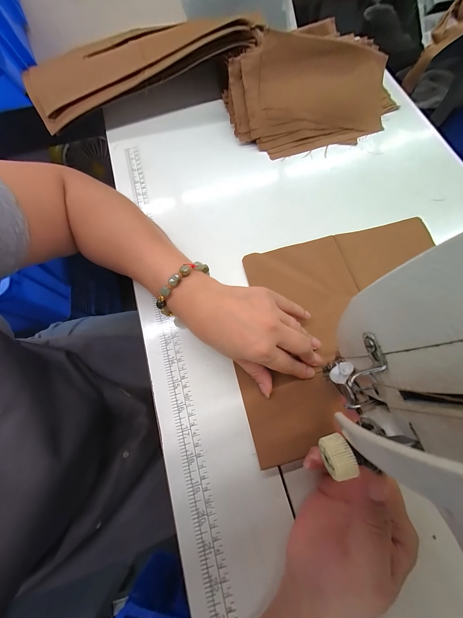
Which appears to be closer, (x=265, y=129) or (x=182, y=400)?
(x=182, y=400)

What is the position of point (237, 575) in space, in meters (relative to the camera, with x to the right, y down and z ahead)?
(0.006, 0.242, 0.194)

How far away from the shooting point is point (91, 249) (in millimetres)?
243

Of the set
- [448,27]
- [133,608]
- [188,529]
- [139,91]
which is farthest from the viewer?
[448,27]

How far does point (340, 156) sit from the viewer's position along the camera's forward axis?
0.353 metres

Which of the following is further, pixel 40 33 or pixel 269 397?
pixel 40 33

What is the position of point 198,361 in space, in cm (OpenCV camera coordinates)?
(-3.9, 6.2, 25.3)

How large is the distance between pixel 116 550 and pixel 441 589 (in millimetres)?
410

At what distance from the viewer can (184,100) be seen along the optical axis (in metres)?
0.371

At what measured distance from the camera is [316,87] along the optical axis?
330 mm

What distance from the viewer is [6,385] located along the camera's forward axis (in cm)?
18.4

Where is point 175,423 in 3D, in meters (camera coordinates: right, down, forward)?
(-0.060, 0.124, 0.233)

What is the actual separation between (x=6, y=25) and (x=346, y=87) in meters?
0.581

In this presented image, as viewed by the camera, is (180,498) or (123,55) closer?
(180,498)

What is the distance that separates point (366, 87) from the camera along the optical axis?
13.45 inches

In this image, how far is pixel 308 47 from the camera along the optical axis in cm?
32.1

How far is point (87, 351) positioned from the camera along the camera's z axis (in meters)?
0.357

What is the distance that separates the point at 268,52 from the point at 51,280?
67.2 centimetres

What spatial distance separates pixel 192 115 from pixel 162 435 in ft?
1.637

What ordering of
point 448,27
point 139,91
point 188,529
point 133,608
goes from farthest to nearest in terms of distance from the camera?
1. point 448,27
2. point 133,608
3. point 139,91
4. point 188,529

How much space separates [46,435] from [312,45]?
1.989 feet

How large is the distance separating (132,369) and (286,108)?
479 mm

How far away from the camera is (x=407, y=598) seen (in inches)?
7.49
